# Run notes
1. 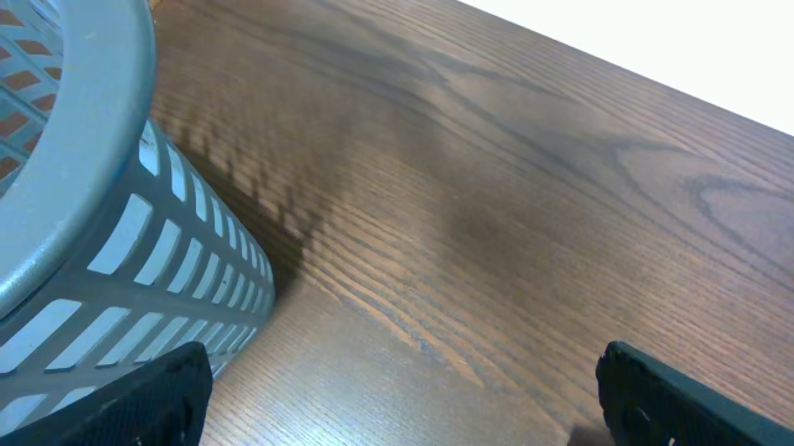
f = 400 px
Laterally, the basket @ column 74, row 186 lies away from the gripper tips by 3 in left.
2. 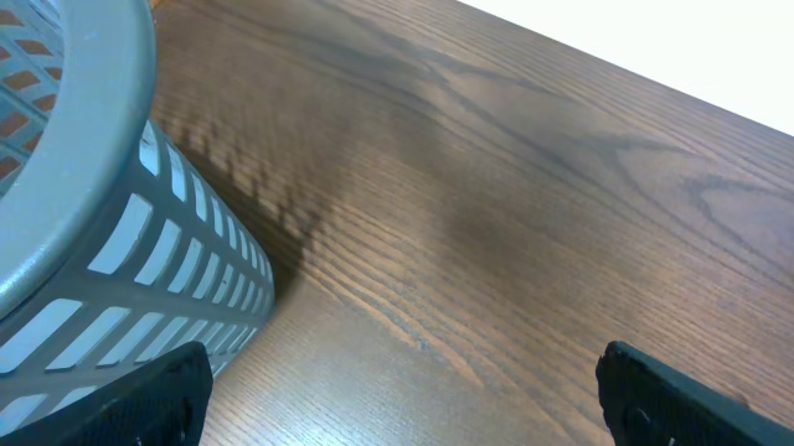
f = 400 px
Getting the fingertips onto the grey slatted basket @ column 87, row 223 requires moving 3 in left, 1 in up and 1 in forward.
